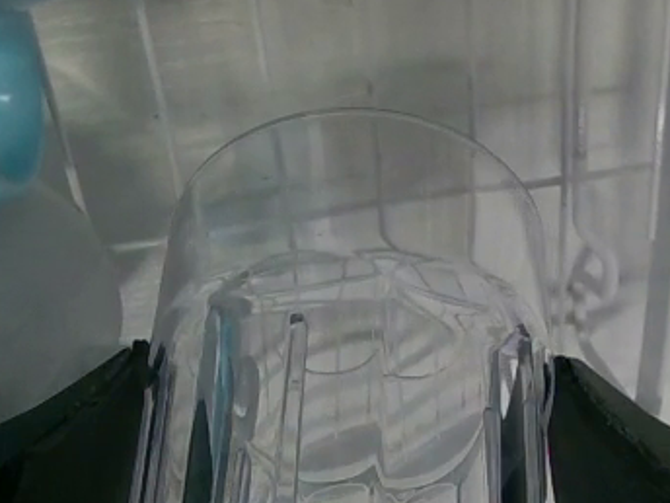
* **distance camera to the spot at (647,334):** 287 mm
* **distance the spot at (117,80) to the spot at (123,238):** 50 mm
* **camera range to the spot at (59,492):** 99 mm
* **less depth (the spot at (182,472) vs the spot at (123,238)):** the spot at (182,472)
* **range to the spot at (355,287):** 116 mm
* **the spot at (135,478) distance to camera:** 127 mm
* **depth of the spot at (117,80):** 232 mm
